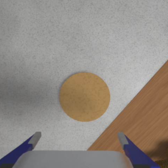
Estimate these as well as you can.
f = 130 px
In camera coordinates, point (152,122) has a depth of 22.4 cm.
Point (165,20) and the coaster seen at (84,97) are 17.9 cm apart.
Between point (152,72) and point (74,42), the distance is 13.9 cm.
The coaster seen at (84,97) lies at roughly 21.6 cm from the camera.
